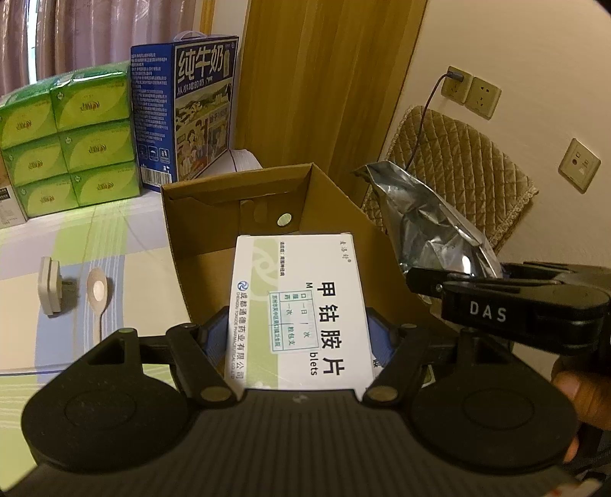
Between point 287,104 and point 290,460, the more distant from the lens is point 287,104.
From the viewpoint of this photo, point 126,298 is 33.0 cm away.
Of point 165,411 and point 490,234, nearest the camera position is point 165,411.
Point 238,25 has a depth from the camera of 48.6 cm.
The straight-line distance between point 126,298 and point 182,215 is 14.0 cm.
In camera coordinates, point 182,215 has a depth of 34.2 cm.
